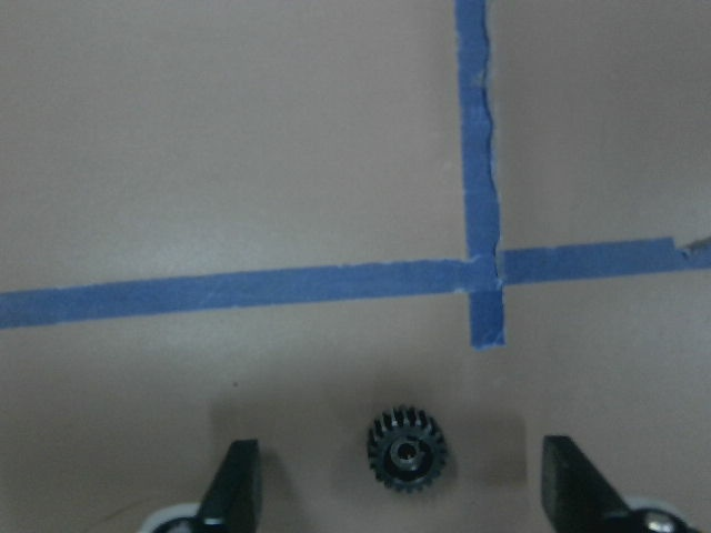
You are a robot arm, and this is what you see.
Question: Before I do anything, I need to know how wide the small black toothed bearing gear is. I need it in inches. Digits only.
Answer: 0.9

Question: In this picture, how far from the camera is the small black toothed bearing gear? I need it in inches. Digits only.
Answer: 5.7

